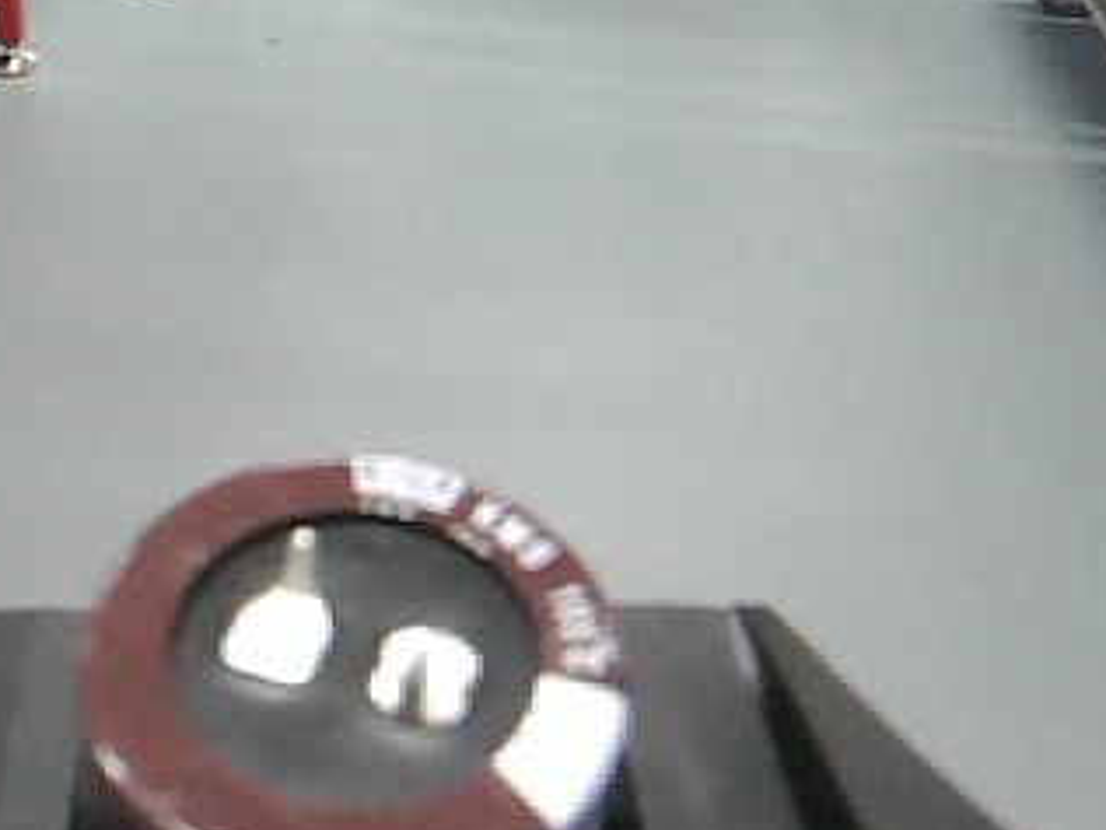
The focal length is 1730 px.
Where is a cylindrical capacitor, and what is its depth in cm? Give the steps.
Position in the image: (355, 702)
Edges: (92, 807), (600, 807)
Size in pixels = 600 - 92 = 508 px
True size ≈ 2.6 cm
Distance = focal length · true size / size in pixels = 1730 · 2.6 / 508 = 8.9 cm
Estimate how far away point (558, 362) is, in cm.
200.8
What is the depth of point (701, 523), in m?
1.779
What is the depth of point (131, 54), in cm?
264.5
